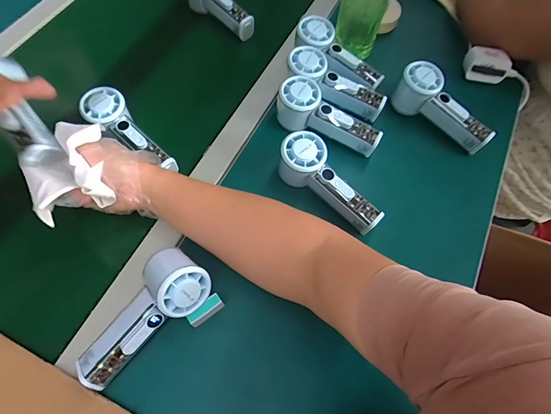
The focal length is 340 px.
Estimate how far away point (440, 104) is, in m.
0.485
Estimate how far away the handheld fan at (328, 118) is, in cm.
47.7
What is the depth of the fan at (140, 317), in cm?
36.0
